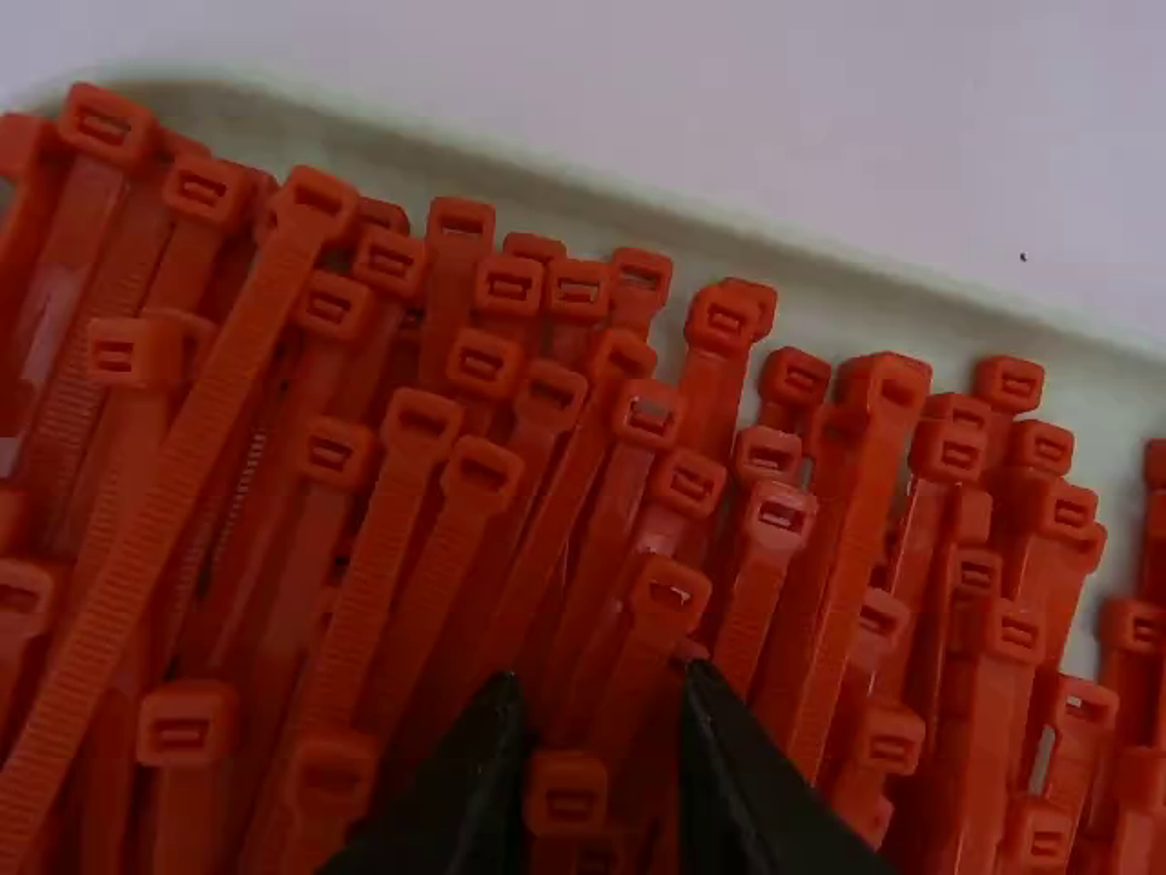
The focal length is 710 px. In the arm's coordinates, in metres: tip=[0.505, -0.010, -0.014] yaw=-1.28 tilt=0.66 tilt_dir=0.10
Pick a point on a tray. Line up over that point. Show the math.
Tray: at (848, 305)
Going straight down, the gripper lands at: (602, 702)
Offset right in the picture: about 0.039 m
Offset up in the picture: about 0.058 m
Picture right, in the arm's axes = (cos(yaw), sin(yaw)) = (cos(-1.28), sin(-1.28)) = (0.287, -0.958)
Picture up, in the arm's axes = (-sin(yaw), cos(yaw)) = (0.958, 0.287)
Move = offset right * picture right + offset up * picture up = 0.039 * (0.287, -0.958) + 0.058 * (0.958, 0.287) = (0.067, -0.021) m
Target = tip + move = (0.505, -0.010) + (0.067, -0.021) = (0.572, -0.031) m
Distance to move = sqrt(0.067^2 + (-0.021)^2) = 0.070 m
Lined up already (within 0.02 m)? 0.070 >= 0.02, so no
